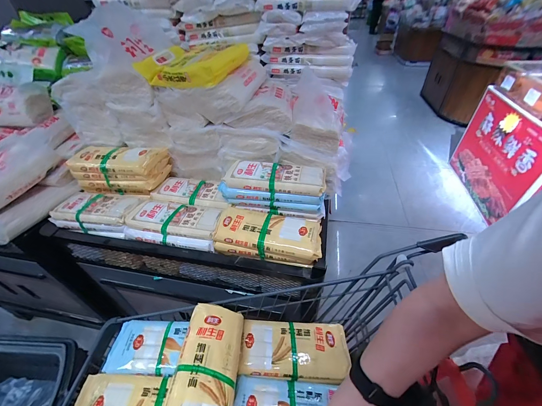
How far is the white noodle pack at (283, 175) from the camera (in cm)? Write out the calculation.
Opposite edges: (225, 173), (325, 183)
True size ≈ 26.8 cm
Size in pixels = √((325 − 225)² + (183 − 173)²) = 100 px
Focal length ≈ 240 px
Depth = focal length × true size / size in pixels = 240 × 26.8 / 100 = 64.3 cm
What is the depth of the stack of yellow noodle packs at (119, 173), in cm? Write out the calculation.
Opposite edges: (67, 167), (171, 170)
True size ≈ 32.2 cm
Size in pixels = √((171 − 67)² + (170 − 167)²) = 104 px
Depth = focal length × true size / size in pixels = 240 × 32.2 / 104 = 74.3 cm
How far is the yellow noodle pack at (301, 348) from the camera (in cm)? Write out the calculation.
Opposite edges: (241, 346), (350, 356)
True size ≈ 25.6 cm
Size in pixels = √((350 − 241)² + (356 − 346)²) = 109 px
Depth = focal length × true size / size in pixels = 240 × 25.6 / 109 = 56.4 cm
